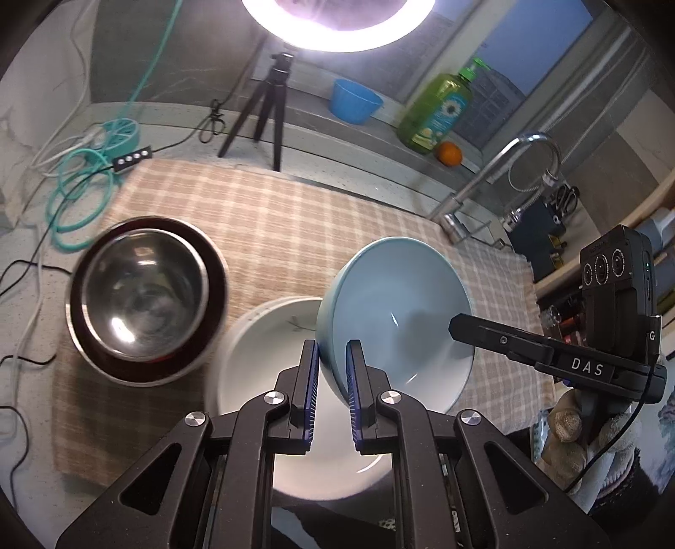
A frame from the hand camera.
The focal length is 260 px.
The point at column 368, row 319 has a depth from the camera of sixteen centimetres.
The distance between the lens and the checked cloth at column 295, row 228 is thirty-four centimetres.
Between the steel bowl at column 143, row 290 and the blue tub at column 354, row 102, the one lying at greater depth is the blue tub.
